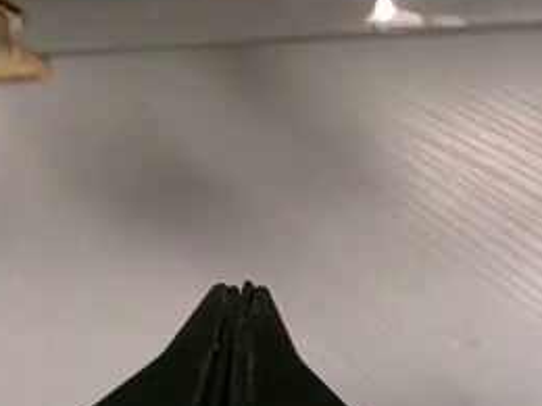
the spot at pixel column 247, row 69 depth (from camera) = 37.7 cm
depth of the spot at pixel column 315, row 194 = 35.7 cm
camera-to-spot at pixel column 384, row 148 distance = 35.0 cm
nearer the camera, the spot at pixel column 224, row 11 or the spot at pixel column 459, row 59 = the spot at pixel column 224, row 11
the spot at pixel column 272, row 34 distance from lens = 19.3 cm
